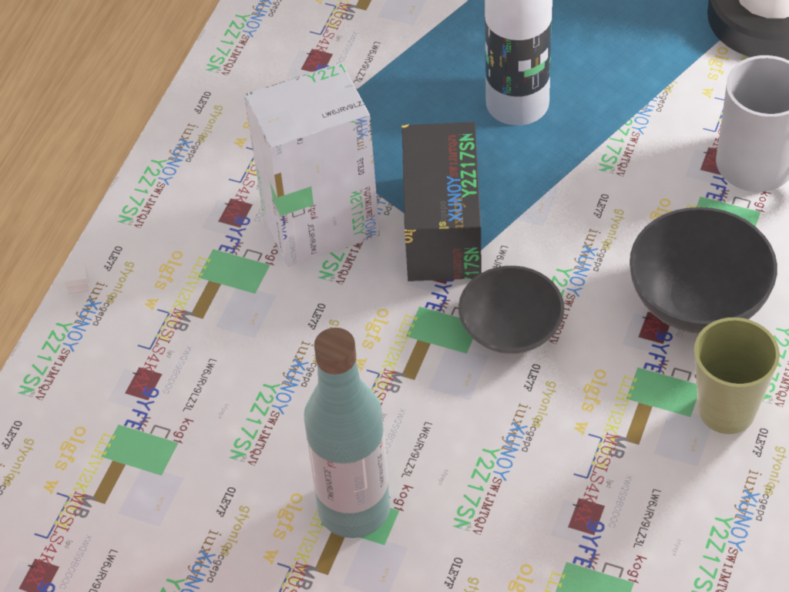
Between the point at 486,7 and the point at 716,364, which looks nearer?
the point at 716,364

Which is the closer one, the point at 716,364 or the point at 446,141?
the point at 716,364

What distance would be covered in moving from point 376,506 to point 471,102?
47.0 cm

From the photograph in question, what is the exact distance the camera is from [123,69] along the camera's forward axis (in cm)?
300.0

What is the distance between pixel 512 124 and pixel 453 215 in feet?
0.629

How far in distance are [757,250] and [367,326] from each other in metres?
0.345

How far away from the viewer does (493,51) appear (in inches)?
70.12

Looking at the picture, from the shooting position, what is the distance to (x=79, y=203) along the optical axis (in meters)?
2.846

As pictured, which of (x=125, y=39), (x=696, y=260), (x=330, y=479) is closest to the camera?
(x=330, y=479)

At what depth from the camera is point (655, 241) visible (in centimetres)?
171.9

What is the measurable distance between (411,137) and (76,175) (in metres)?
1.232

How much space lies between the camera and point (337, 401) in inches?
57.28

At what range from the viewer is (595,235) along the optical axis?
176.5cm

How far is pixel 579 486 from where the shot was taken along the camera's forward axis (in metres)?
1.611

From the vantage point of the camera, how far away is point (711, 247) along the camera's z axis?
1730 millimetres

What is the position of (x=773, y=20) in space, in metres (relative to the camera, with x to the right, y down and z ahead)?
(0.361, -0.262, 1.864)

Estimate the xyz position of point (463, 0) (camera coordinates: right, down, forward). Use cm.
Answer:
(6.9, -29.4, 194.8)
